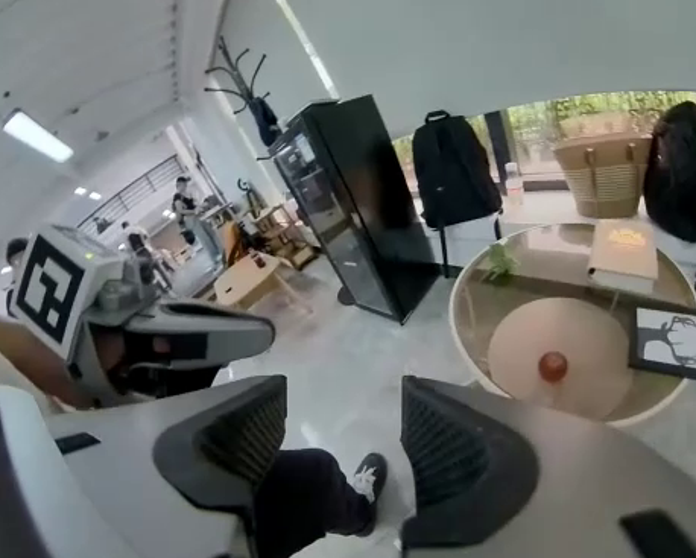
distance camera the point at (295,338)
Roughly is fine. Answer: 1.6 m.
Where in the image do you see a shoe, and how far from the camera (in meters)? If something is missing from the image, reply 'can't see it'. Answer: (370,476), 0.7 m
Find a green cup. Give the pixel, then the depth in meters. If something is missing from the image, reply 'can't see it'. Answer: can't see it
What's the 3D distance the point at (225,152) to the point at (231,142)? Roughly is fine. Answer: 0.4 m.
